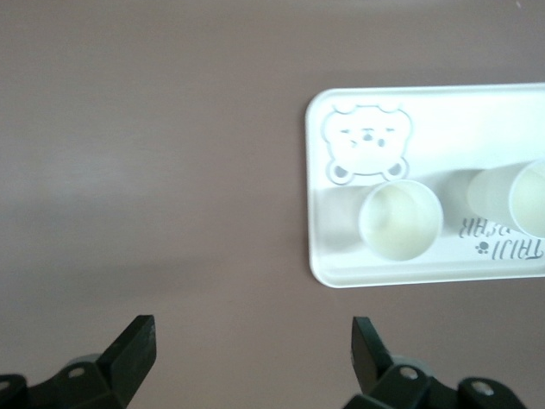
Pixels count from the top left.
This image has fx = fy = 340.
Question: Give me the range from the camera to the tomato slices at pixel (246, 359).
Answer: No tomato slices in view, so I can't say.

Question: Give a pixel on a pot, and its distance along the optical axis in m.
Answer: I don't see any pot in this image.

